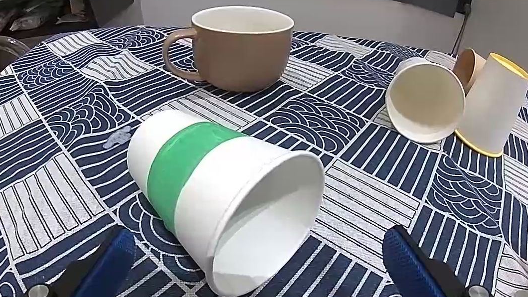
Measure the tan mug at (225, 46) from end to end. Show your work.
Physical span: about 11.5 cm
Endpoints: (166, 38), (289, 55)
Apparent span = sqrt((289 - 166)^2 + (55 - 38)^2) = 124 px
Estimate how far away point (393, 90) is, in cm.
25.4
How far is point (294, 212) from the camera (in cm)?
16.4
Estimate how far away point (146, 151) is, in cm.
14.8
